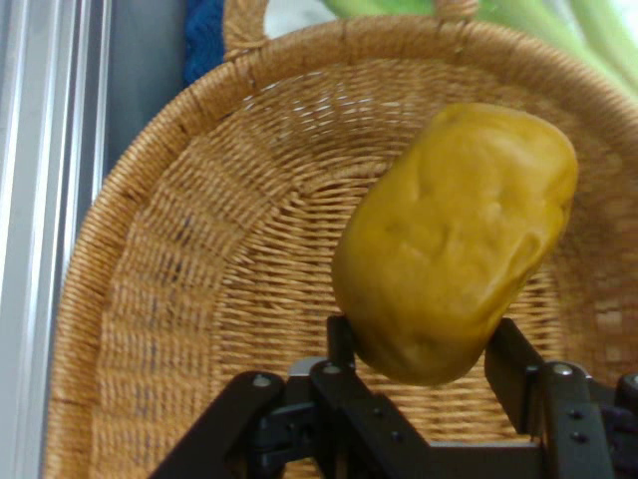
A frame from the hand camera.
pixel [354, 157] distance from lens (metres): 0.33
farthest of pixel [127, 294] and pixel [509, 457]: pixel [127, 294]
far object the basket at [200, 300] vs pixel [70, 233]: pixel [70, 233]
depth reading for pixel [392, 79] (metres): 0.30
sensor-to-pixel [112, 223] distance (metres): 0.29
pixel [228, 287] camera depth (metres): 0.33
direct distance the basket at [200, 300]–pixel [354, 157] (metres): 0.11
